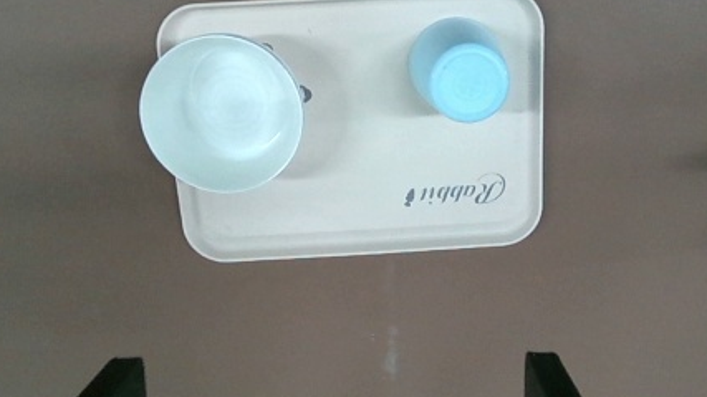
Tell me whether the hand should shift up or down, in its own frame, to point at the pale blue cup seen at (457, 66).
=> Up.
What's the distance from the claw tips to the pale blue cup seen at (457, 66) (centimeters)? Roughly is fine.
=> 29 centimeters.
